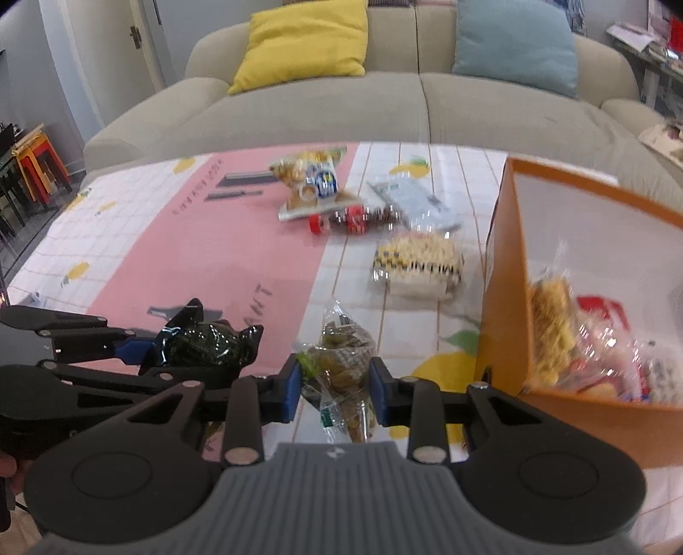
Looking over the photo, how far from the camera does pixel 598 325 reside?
6.80 inches

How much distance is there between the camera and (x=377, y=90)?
71.1cm

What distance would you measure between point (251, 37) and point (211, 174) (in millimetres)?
823

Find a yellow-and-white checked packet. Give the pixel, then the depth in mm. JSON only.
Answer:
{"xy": [416, 265], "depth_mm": 289}

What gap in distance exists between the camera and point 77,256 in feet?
1.401

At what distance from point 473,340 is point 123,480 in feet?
0.871

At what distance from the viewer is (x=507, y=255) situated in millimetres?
196

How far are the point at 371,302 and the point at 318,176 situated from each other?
16.8cm

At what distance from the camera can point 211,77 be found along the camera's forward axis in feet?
3.546

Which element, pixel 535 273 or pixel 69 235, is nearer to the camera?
pixel 535 273

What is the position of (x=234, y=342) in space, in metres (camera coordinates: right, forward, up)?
(-0.063, 0.189, -0.033)

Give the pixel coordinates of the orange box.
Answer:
[500, 299]

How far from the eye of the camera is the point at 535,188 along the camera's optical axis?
0.790ft

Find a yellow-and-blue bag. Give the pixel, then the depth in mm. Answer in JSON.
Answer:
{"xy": [312, 179], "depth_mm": 359}

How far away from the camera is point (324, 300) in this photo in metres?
0.304

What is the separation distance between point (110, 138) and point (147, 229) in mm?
612

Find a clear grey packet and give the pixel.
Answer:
(414,201)

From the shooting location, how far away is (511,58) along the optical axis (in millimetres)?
720

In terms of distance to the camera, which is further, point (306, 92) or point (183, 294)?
point (306, 92)

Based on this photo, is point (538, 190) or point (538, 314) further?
point (538, 190)

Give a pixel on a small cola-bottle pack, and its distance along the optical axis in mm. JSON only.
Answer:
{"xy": [354, 218], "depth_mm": 340}

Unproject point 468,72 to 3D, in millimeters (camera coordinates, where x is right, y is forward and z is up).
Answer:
(434, 817, 711)
